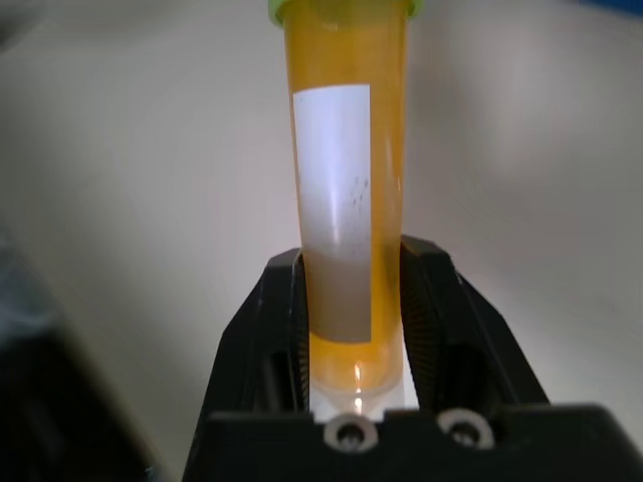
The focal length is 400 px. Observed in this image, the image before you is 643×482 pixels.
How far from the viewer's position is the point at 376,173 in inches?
3.27

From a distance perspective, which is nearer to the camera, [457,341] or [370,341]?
[457,341]

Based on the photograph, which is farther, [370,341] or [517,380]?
[370,341]

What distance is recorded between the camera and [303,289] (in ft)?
0.300

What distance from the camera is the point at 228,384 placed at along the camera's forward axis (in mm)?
62

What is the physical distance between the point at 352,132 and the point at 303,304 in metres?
0.039

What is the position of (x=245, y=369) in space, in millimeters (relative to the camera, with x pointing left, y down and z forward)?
(12, 21, 64)

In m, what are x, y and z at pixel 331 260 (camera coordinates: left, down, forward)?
(-0.003, 0.005, 0.089)

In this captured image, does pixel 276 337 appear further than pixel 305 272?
No

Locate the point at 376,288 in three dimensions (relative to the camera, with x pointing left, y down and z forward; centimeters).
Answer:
(-1.3, 1.1, 9.0)

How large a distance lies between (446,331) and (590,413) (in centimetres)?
2.2

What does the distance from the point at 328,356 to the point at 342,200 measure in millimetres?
40

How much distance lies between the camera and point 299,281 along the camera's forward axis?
86 millimetres

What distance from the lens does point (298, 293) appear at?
0.266 ft

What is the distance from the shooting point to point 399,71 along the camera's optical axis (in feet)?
0.269

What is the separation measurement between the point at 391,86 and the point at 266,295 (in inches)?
1.93

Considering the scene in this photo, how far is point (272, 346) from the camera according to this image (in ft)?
0.218

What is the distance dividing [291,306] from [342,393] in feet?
0.133

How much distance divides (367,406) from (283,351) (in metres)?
0.048

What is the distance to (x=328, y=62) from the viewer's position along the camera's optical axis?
0.078m

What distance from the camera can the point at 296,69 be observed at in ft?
0.274
